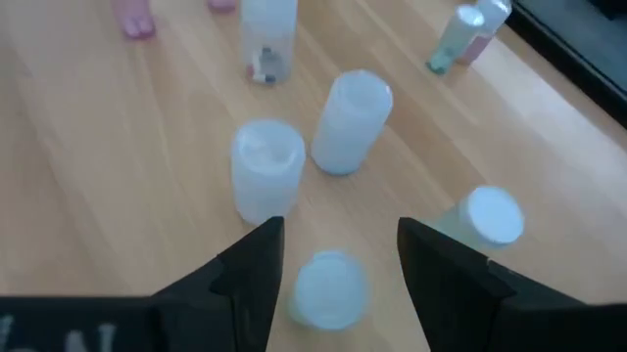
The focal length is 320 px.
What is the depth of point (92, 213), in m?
0.173
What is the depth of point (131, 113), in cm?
20.3
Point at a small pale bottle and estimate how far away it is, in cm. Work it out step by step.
Location: (328, 287)
Edges: (319, 328), (344, 253)
Size in the image = sqrt((344 - 319)^2 + (328 - 253)^2) = 79 px
Real size ≈ 2.8 cm
Depth = focal length * real size / size in the image = 320 * 2.8 / 79 = 11.3 cm
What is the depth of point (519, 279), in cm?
6.4
